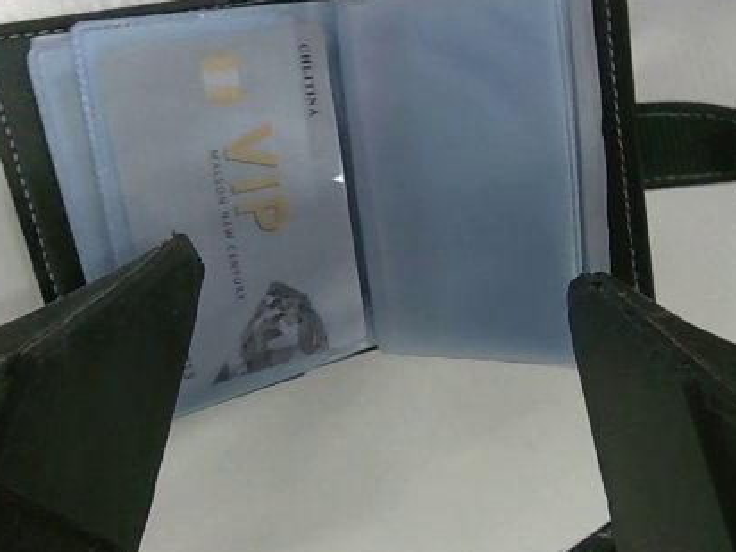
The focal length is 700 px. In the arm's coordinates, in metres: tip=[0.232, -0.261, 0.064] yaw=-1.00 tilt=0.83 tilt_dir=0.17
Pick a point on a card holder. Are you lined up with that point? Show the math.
Card holder: pixel (477, 63)
Spot straight below the gripper: (326, 254)
Offset right in the image ≈ 0.025 m
Offset up in the image ≈ 0.048 m
Image right, in the arm's axes = (cos(yaw), sin(yaw)) = (cos(-1.00), sin(-1.00)) = (0.540, -0.841)
Image up, in the arm's axes = (-sin(yaw), cos(yaw)) = (0.841, 0.540)
Move = offset right · image right + offset up · image up = 0.025 · (0.540, -0.841) + 0.048 · (0.841, 0.540) = (0.054, 0.005) m
Target = tip + move = (0.232, -0.261) + (0.054, 0.005) = (0.286, -0.256) m
Length of the move = √(0.054² + 0.005²) = 0.054 m
Lined up (within 0.02 m)? 0.054 ≥ 0.02, so no
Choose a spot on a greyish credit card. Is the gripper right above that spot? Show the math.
Greyish credit card: pixel (211, 117)
Spot straight below the gripper: (326, 254)
Offset right in the image ≈ -0.028 m
Offset up in the image ≈ 0.036 m
Image right, in the arm's axes = (cos(yaw), sin(yaw)) = (cos(-1.00), sin(-1.00)) = (0.540, -0.841)
Image up, in the arm's axes = (-sin(yaw), cos(yaw)) = (0.841, 0.540)
Move = offset right · image right + offset up · image up = -0.028 · (0.540, -0.841) + 0.036 · (0.841, 0.540) = (0.015, 0.043) m
Target = tip + move = (0.232, -0.261) + (0.015, 0.043) = (0.247, -0.218) m
Length of the move = √(0.015² + 0.043²) = 0.046 m
Lined up (within 0.02 m)? 0.046 ≥ 0.02, so no
